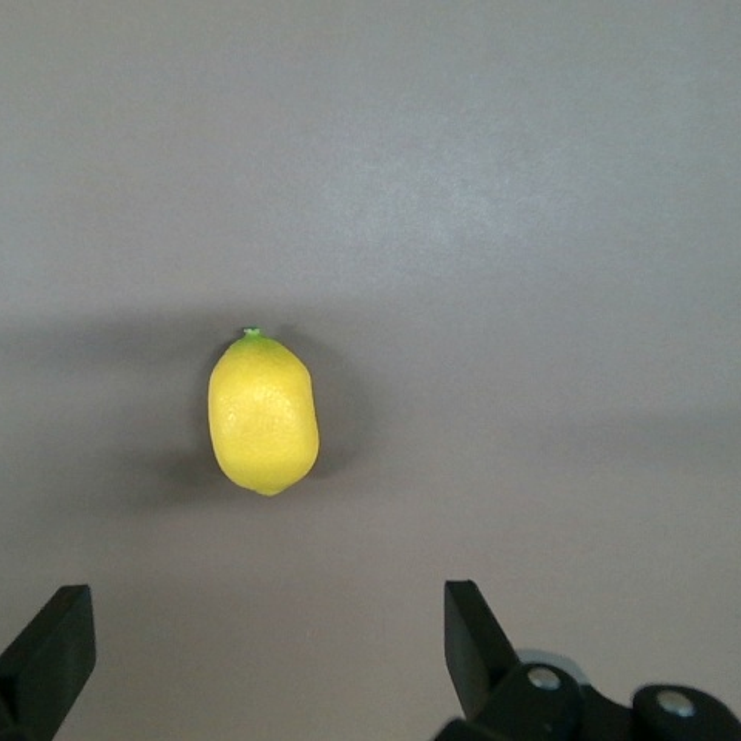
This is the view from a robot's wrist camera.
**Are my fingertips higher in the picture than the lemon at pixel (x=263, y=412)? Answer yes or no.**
no

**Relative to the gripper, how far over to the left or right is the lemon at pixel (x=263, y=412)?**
left by 0.011m

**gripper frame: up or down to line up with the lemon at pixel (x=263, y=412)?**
up

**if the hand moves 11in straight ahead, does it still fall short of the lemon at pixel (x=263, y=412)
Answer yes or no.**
no

